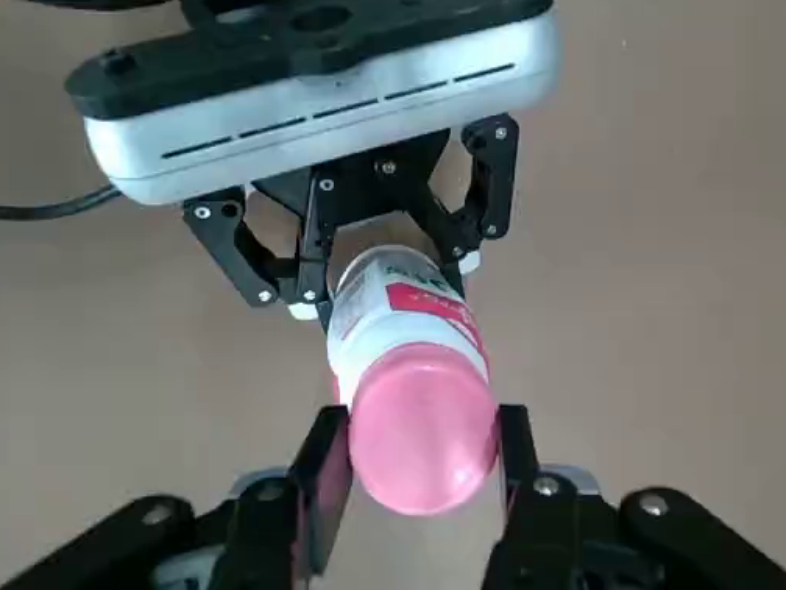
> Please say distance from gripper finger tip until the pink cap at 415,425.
1.3 cm
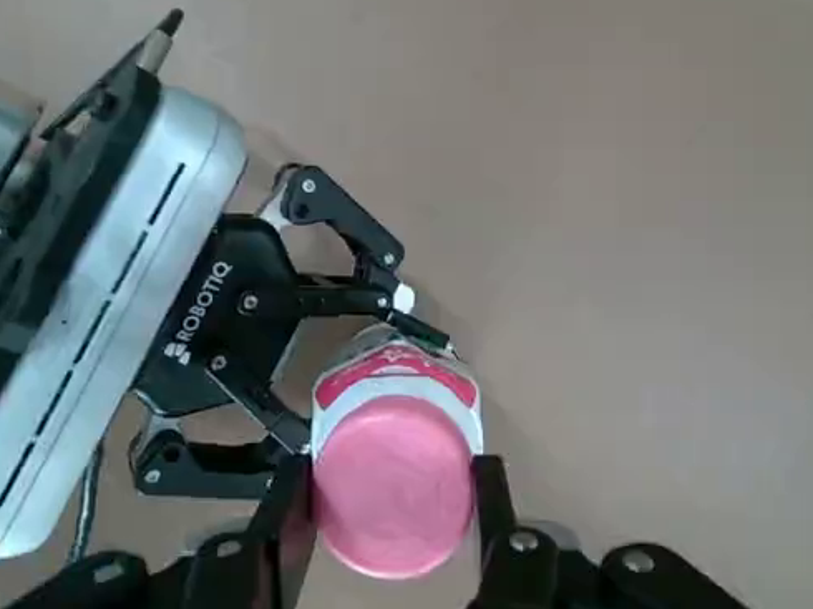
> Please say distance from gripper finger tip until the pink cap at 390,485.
1.7 cm
